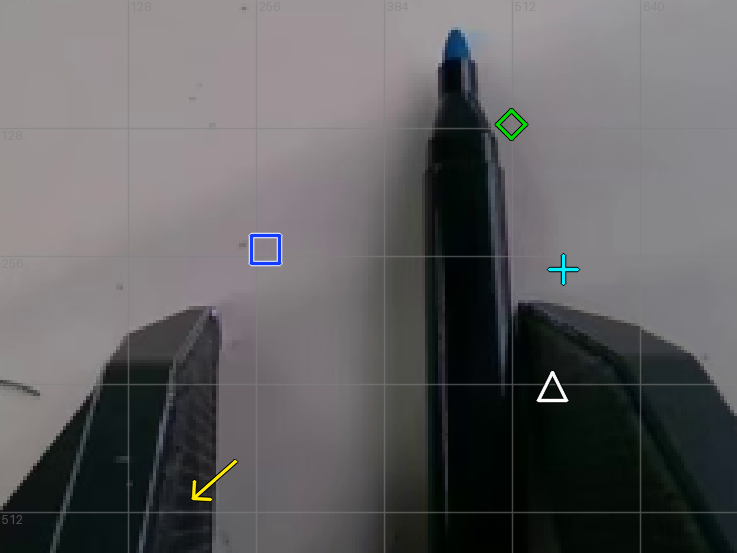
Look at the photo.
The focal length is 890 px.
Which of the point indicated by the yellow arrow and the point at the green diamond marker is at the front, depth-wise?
point indicated by the yellow arrow

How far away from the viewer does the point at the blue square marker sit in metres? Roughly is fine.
0.11

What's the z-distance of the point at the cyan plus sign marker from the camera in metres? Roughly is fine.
0.11

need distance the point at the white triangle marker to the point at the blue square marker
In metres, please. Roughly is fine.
0.04

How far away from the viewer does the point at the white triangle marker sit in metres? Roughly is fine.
0.10

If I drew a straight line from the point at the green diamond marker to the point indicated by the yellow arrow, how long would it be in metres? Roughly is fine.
0.06

